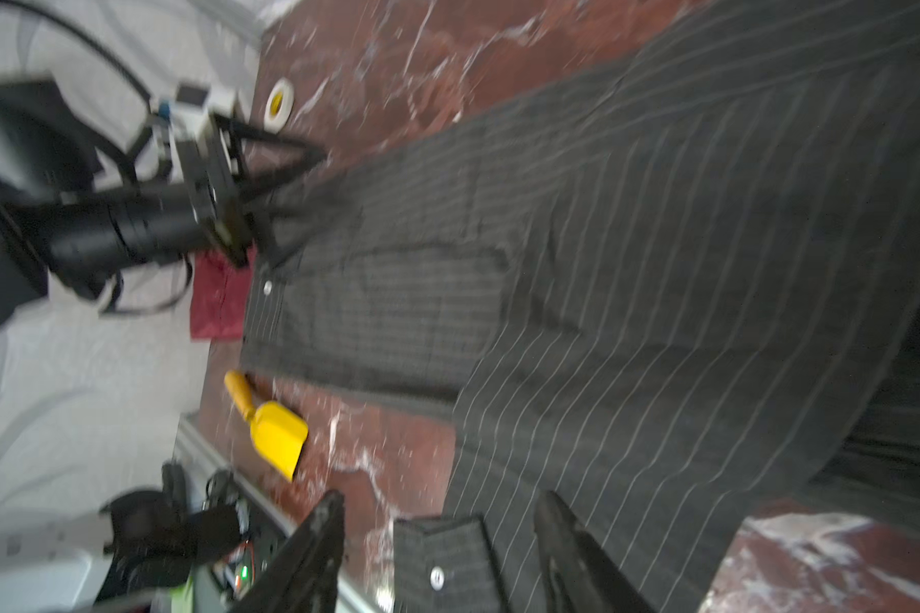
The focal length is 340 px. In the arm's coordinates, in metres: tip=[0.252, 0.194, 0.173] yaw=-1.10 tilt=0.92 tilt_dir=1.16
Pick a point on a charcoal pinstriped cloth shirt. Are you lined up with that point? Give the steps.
Charcoal pinstriped cloth shirt: at (627, 277)
Where the gripper would land if lowered vertically: (588, 436)
Offset right in the image ~ 0.031 m
Offset up in the image ~ 0.087 m
Image right, in the arm's axes = (cos(yaw), sin(yaw)) = (cos(-1.10), sin(-1.10)) = (0.454, -0.891)
Image up, in the arm's axes = (-sin(yaw), cos(yaw)) = (0.891, 0.454)
Move = offset right * image right + offset up * image up = 0.031 * (0.454, -0.891) + 0.087 * (0.891, 0.454) = (0.092, 0.012) m
New position = tip + move = (0.252, 0.194) + (0.092, 0.012) = (0.344, 0.206) m
Length of the move = sqrt(0.092**2 + 0.012**2) = 0.093 m
Lined up (within 0.02 m)? 0.093 >= 0.02, so no
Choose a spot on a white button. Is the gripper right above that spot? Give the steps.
White button: at (436, 571)
Where the gripper would land if lowered vertically: (588, 436)
Offset right in the image ~ -0.124 m
Offset up in the image ~ -0.104 m
Image right, in the arm's axes = (cos(yaw), sin(yaw)) = (cos(-1.10), sin(-1.10)) = (0.454, -0.891)
Image up, in the arm's axes = (-sin(yaw), cos(yaw)) = (0.891, 0.454)
Move = offset right * image right + offset up * image up = -0.124 * (0.454, -0.891) + (-0.104) * (0.891, 0.454) = (-0.149, 0.063) m
New position = tip + move = (0.252, 0.194) + (-0.149, 0.063) = (0.103, 0.257) m
Length of the move = sqrt((-0.149)**2 + 0.063**2) = 0.162 m
Lined up (within 0.02 m)? 0.162 >= 0.02, so no
